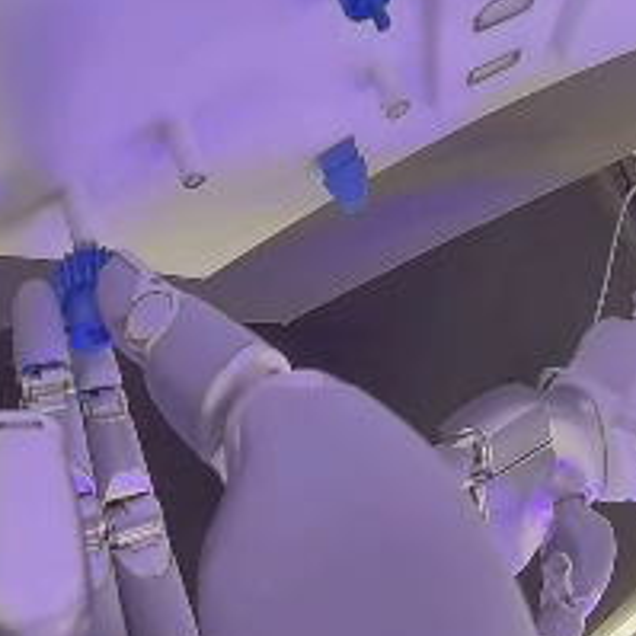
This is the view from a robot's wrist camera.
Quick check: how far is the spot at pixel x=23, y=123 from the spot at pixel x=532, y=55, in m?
Estimated: 0.207 m.

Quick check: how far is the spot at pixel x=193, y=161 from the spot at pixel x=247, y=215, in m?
Estimated: 0.105 m.

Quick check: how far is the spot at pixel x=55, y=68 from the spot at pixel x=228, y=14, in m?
Estimated: 0.045 m.

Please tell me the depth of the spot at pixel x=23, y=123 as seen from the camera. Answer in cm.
9.3 cm.

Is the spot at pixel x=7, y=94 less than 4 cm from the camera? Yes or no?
no

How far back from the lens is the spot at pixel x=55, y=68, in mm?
87 mm.

